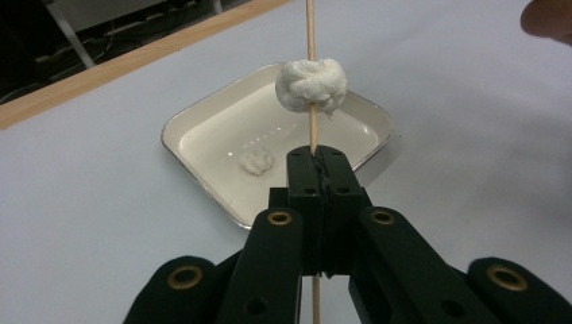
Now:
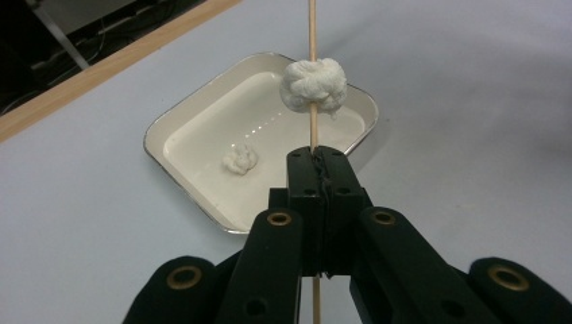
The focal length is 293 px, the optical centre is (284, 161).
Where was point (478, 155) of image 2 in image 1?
[485, 176]
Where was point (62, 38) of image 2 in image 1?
[71, 35]
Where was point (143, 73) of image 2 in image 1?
[162, 72]
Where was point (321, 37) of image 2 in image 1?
[338, 54]
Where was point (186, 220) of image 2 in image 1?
[200, 215]
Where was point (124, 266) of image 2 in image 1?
[135, 254]
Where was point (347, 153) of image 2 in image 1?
[359, 165]
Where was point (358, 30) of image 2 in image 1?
[373, 52]
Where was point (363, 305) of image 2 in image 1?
on the gripper
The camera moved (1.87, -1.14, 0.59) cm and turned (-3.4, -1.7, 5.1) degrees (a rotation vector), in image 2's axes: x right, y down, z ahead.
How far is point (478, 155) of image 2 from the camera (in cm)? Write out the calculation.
In image 1: (485, 176)
Lens distortion: small
With the camera's turn undone = (485, 176) rotated by (3.4, 1.7, -5.1) degrees = (498, 140)
Disparity in x = 498 − 478 = 20 px
Pixels from centre = 498 − 284 = 214 px
Depth = (focal length × move right − pixels from centre × move ahead) ÷ disparity = (293 × 1.87 − 214 × 0.59) ÷ 20 = (547.91 − 126.26) ÷ 20 = 421.65 ÷ 20 = 21.1 cm
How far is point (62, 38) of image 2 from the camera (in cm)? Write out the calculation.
In image 1: (71, 35)
Lens distortion: small
With the camera's turn undone = (71, 35) rotated by (3.4, 1.7, -5.1) degrees = (68, 36)
Disparity in x = 68 − 62 = 6 px, too small to triangulate
Depth ≈ 133.7 cm
